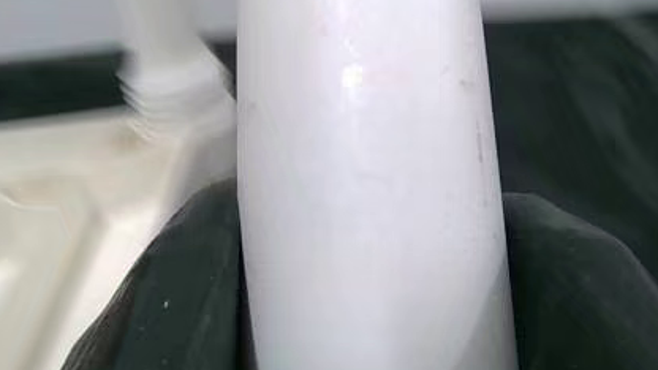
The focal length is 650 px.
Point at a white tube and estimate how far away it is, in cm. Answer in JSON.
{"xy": [372, 230], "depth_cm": 6.8}
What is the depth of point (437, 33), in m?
0.07
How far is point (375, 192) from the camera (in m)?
0.07
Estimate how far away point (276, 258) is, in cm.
7.2
